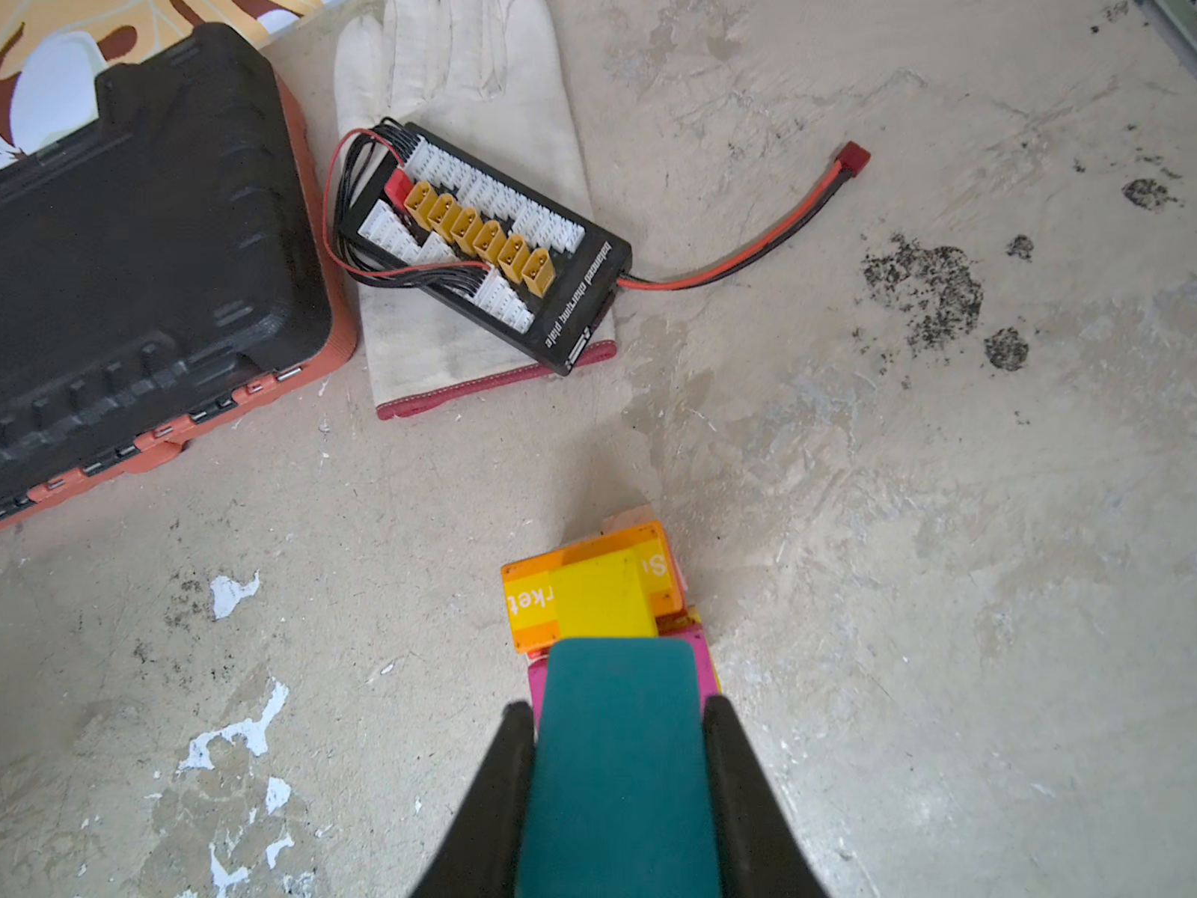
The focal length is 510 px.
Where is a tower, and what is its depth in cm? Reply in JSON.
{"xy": [589, 599], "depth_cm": 15.8}
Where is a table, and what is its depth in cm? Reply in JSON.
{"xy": [978, 545], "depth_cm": 22.0}
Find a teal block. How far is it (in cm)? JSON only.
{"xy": [616, 777], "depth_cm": 8.4}
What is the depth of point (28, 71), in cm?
34.2
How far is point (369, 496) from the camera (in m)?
0.270
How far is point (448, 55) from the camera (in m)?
0.294
